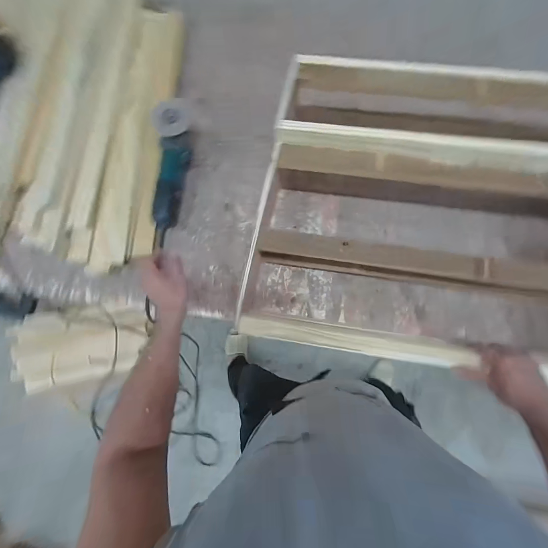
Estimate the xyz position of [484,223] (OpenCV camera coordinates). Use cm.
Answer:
(48.3, -11.6, 63.9)

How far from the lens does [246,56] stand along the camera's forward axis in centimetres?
86.9

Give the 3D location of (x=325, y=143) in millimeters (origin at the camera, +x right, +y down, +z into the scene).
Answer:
(100, -255, 545)

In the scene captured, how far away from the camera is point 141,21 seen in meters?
0.716

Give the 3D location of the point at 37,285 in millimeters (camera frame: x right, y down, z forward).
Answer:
(-597, 28, 704)

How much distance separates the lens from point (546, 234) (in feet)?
2.017

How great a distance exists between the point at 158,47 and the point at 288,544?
99.6 centimetres

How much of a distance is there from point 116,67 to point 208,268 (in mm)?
547

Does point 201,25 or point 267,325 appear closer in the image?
point 267,325

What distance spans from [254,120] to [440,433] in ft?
4.911

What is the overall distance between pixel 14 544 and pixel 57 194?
188.9 cm

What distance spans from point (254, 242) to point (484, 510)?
17.57 inches

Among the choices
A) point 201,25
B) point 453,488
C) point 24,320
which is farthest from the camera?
point 24,320

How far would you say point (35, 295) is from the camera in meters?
0.672

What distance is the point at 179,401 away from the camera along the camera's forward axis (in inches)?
52.58

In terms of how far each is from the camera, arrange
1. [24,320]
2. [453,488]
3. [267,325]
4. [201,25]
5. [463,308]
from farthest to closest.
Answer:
[24,320] → [201,25] → [463,308] → [267,325] → [453,488]

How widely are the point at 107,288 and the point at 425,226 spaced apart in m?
0.759

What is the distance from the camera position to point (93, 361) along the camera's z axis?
4.678 feet

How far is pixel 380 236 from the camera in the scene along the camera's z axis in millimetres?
673

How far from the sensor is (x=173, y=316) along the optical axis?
46.2 cm

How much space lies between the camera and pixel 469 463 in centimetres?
117.9

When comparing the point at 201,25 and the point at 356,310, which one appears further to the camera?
the point at 201,25

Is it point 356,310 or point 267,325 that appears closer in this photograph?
point 267,325
